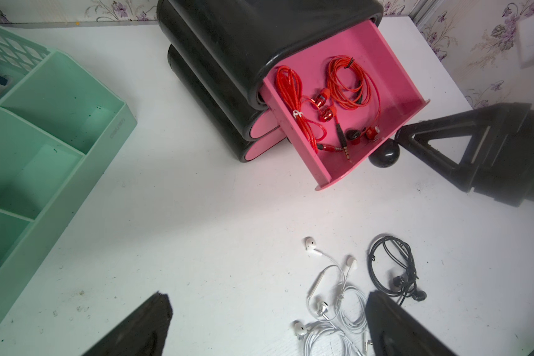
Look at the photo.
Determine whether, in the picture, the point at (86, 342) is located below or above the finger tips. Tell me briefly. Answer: The point at (86, 342) appears below the finger tips in the picture.
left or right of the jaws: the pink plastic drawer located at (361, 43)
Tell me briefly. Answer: Should be right.
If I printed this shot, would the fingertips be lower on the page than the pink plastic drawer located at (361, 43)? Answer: Yes.
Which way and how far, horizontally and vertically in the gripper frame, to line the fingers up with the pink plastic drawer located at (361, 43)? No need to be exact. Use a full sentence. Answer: It's 11 centimeters right and 12 centimeters up in the gripper's frame.
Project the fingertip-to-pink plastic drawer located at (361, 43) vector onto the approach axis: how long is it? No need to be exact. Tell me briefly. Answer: About 24 centimeters, forward only.
